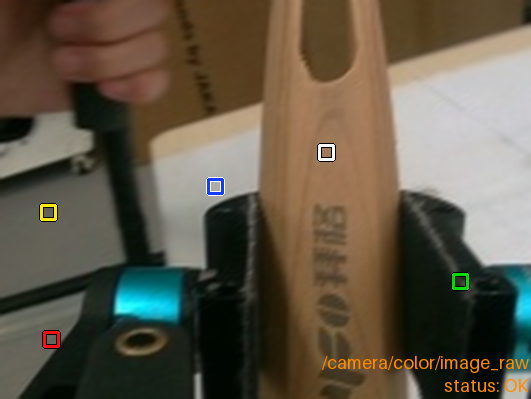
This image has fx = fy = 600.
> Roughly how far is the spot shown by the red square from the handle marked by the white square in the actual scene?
53.2 in
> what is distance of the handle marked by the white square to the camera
3.8 in
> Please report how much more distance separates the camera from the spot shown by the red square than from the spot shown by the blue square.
33.8 in
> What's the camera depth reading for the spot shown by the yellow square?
71.9 in
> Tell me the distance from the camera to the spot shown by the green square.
2.9 in
